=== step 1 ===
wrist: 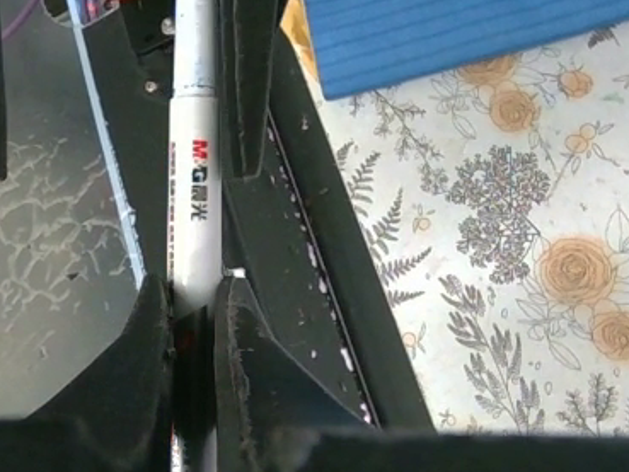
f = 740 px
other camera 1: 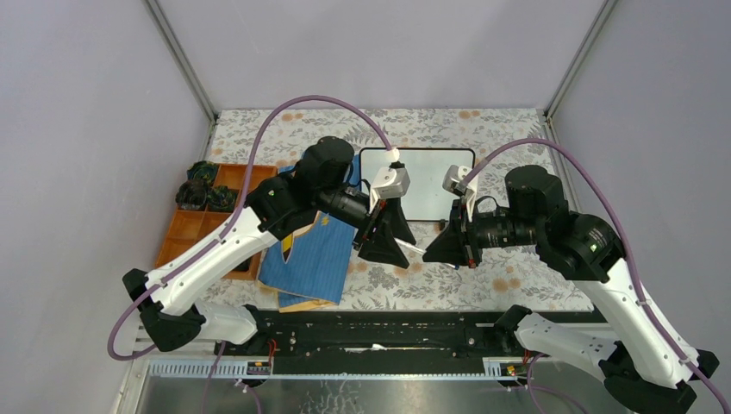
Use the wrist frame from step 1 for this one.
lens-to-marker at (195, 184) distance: 13.7 cm
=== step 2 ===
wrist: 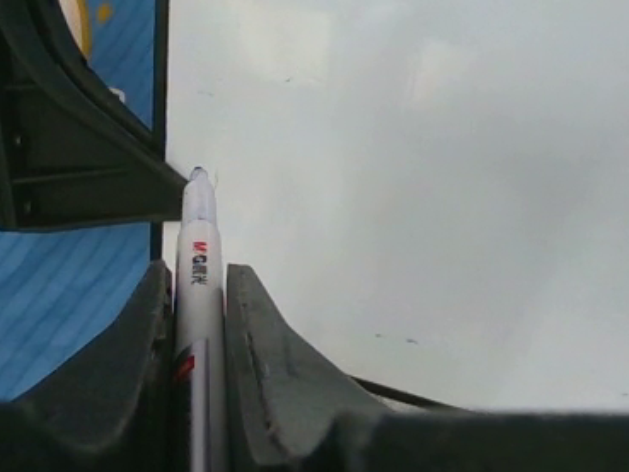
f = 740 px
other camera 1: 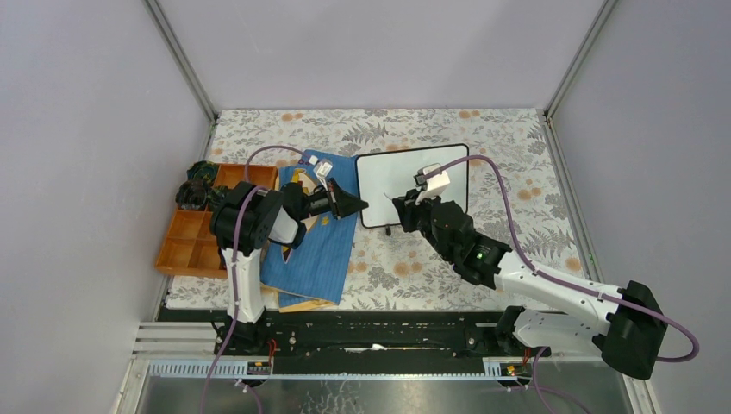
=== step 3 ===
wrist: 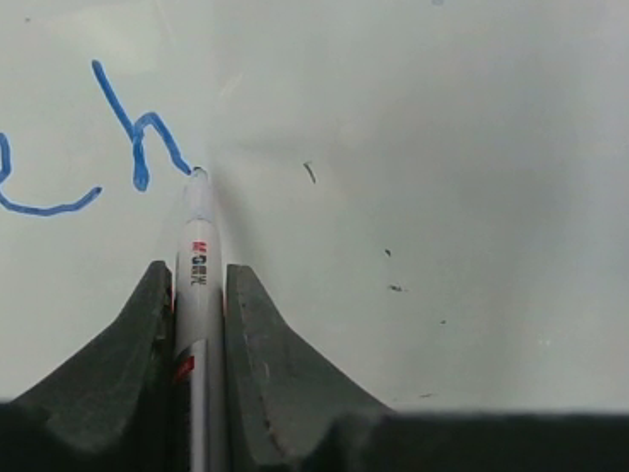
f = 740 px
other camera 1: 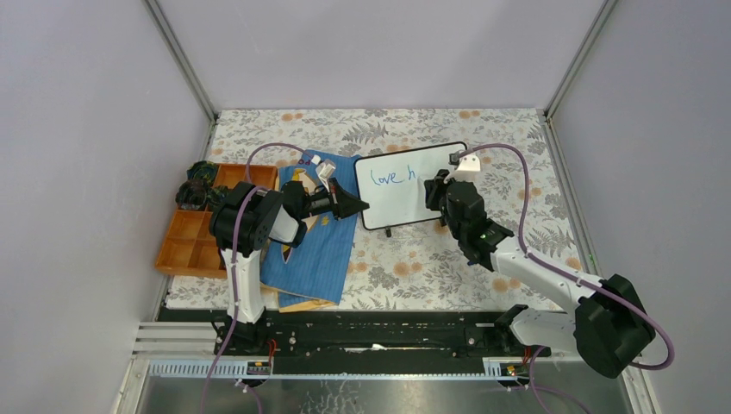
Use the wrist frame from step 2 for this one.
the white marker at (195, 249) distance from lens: 14.8 cm
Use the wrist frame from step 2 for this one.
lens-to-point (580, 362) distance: 29.9 cm
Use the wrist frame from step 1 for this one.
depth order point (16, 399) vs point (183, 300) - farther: point (16, 399)
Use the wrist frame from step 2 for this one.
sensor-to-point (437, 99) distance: 26.3 cm
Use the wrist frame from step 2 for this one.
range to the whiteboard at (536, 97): 25.4 cm
